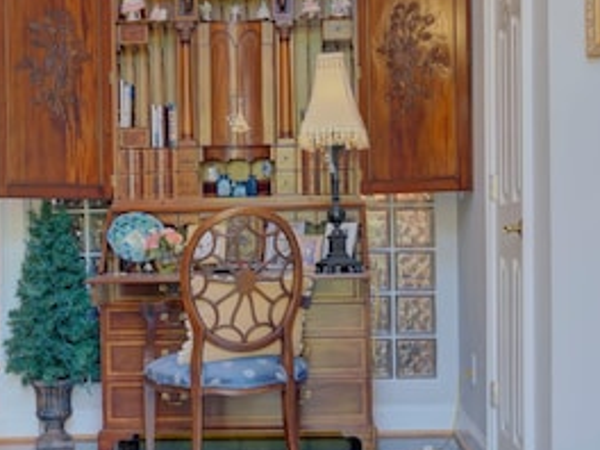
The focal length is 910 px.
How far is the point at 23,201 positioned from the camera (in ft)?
14.9

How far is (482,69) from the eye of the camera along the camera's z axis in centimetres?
383

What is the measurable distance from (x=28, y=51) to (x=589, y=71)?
8.42 feet

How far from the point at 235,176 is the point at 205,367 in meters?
1.26

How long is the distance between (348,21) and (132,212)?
56.2 inches

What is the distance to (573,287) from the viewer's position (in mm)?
2640

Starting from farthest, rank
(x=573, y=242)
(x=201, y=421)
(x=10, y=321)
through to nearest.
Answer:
(x=10, y=321) → (x=201, y=421) → (x=573, y=242)

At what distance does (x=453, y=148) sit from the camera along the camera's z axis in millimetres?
4099

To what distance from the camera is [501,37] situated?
351cm

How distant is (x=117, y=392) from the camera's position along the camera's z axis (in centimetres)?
407

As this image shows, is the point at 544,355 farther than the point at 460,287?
No

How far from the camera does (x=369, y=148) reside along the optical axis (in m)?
4.22

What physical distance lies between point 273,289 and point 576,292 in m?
1.36

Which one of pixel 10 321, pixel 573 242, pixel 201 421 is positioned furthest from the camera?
pixel 10 321

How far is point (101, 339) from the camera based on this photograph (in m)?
4.17

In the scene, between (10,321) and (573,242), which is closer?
(573,242)

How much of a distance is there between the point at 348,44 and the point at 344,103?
0.63 metres

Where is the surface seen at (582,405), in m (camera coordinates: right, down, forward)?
(0.82, 0.52, 2.63)

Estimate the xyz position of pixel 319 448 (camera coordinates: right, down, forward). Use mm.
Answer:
(91, 1061, 4280)

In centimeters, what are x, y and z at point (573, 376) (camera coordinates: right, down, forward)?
(79, 44, 264)

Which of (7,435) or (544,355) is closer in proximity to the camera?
(544,355)

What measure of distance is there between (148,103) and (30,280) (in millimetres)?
1072

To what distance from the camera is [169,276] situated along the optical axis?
4.01 m
